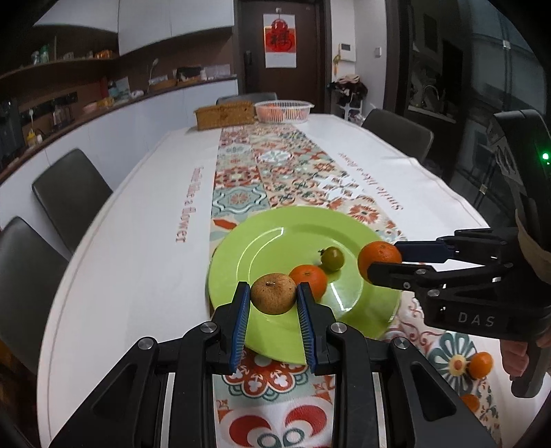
Input: Estimate the distance between the camera and the brown pear @ 273,293. Reply in plain English.
Output: I'd say 4.4 in.
Input: Tell me the distance from the viewpoint to point 350,99. Reply in plain English.
Output: Estimated at 64.3 in.
Input: How much distance lies between point 128,240 and the brown pear @ 273,293, point to point? Reply in plain English.
Output: roughly 12.3 in
Input: Less than 4.1 in between the lens and point 367,305?
Output: no
